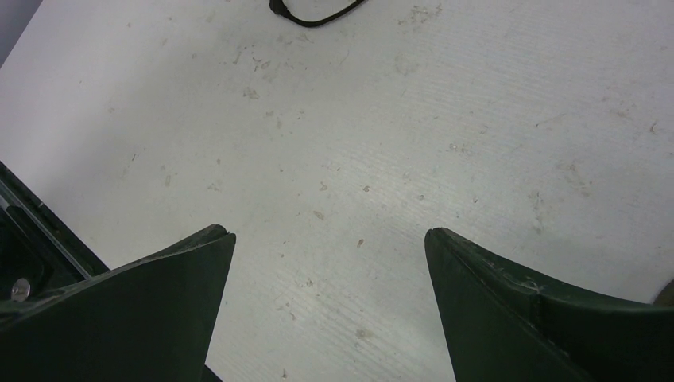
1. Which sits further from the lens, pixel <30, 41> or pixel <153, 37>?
Pixel <30, 41>
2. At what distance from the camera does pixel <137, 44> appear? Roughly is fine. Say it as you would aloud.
Forty-three centimetres
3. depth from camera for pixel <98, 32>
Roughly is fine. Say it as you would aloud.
Forty-six centimetres
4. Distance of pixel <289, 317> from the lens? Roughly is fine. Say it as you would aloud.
Twenty-seven centimetres
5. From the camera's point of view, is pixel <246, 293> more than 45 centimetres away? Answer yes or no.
No
